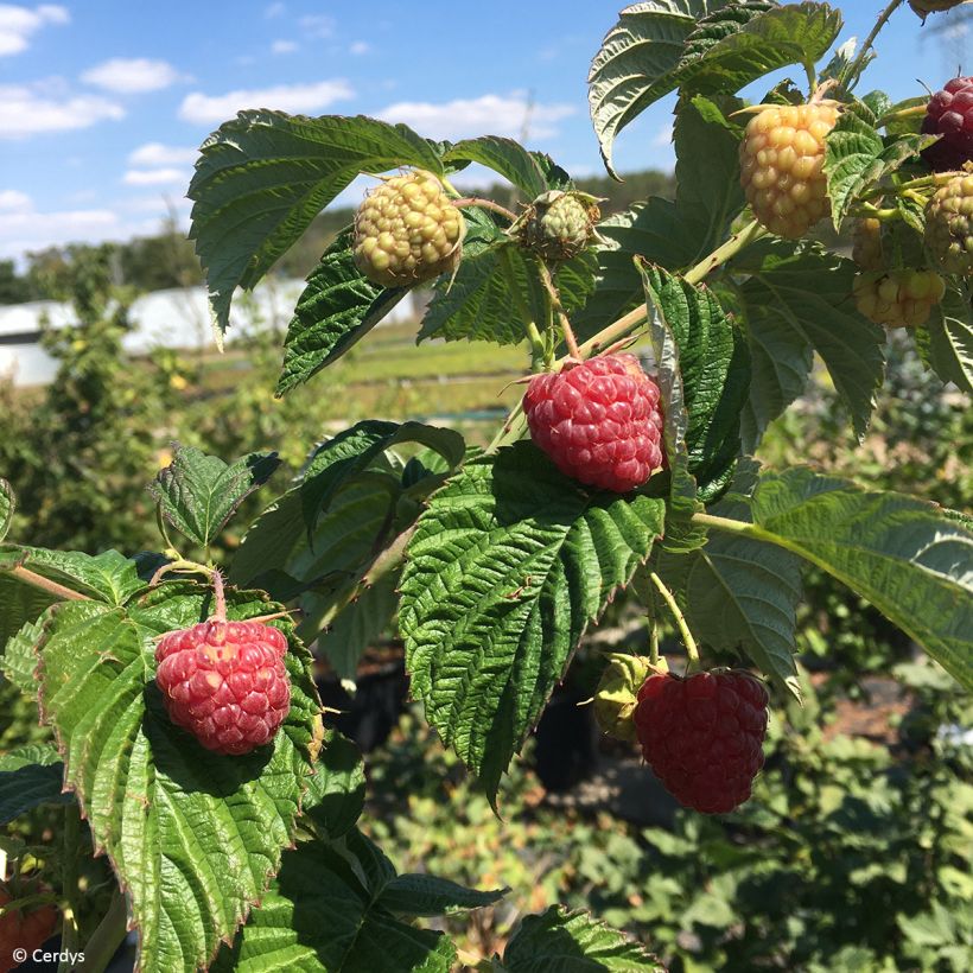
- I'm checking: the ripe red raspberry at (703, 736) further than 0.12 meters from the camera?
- yes
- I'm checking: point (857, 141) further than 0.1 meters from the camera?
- yes
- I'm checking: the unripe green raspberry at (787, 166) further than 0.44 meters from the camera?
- no
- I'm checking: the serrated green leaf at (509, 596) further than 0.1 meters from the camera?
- yes
